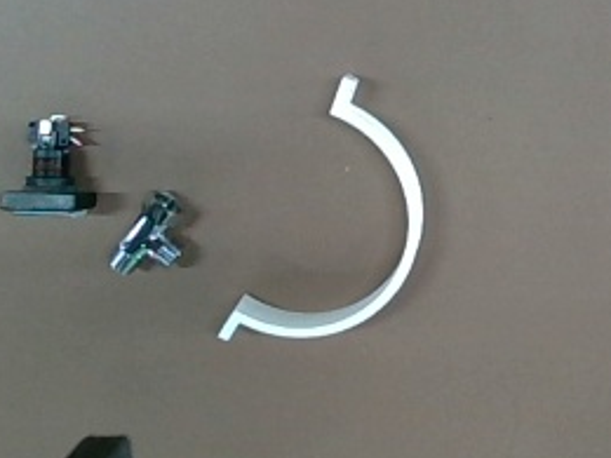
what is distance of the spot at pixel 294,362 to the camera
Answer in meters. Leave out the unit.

0.650

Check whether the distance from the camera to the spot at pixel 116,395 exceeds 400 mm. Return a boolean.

true

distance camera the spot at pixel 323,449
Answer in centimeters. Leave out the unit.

66.3

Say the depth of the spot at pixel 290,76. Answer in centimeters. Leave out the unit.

59.7

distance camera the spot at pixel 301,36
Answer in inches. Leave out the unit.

23.2

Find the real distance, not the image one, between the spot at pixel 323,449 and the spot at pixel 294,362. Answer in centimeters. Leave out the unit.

6.6

